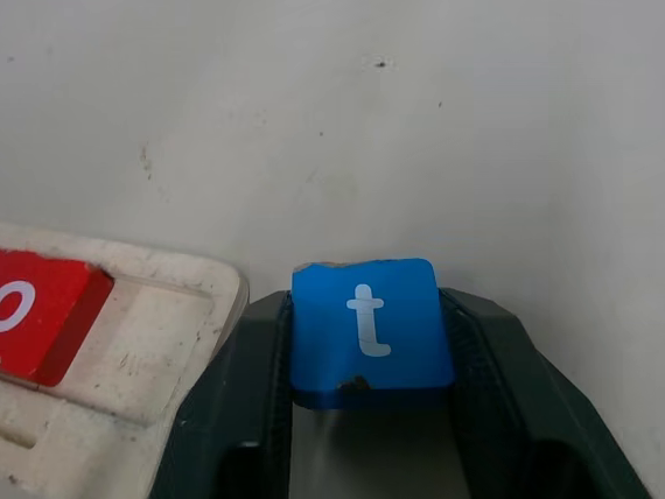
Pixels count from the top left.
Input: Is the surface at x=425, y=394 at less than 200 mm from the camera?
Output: Yes.
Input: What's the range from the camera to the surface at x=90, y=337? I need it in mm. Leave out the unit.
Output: 111
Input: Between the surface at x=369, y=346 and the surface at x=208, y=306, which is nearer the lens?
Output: surface at x=369, y=346
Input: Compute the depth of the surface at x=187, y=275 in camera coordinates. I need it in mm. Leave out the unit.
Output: 115
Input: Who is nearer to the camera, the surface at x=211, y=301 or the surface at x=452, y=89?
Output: surface at x=211, y=301
